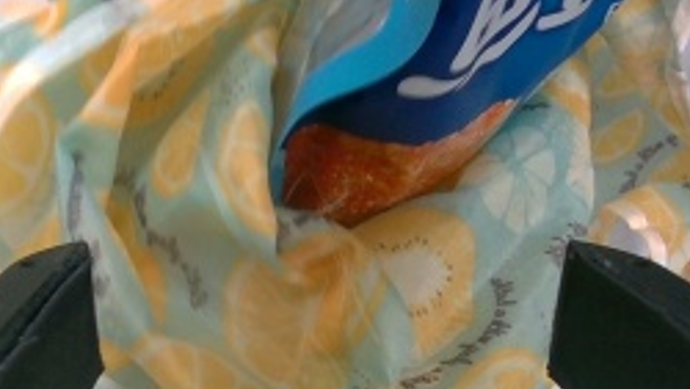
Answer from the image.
range to the fruit-print bag at (274, 307): 0.135 metres.
est. distance the blue pouch at (520, 1) to the fruit-print bag at (274, 307): 0.082 metres.
sensor-to-blue pouch at (520, 1) distance: 0.128 metres.
closer to camera (point (158, 59) vs point (583, 183)): Point (158, 59).
point (487, 230) z distance from camera: 0.185 metres.
point (211, 313) depth from viewpoint: 0.132 metres.
sensor-to-point (592, 103) distance: 0.255 metres.
distance point (158, 59) to point (487, 230): 0.109 metres.
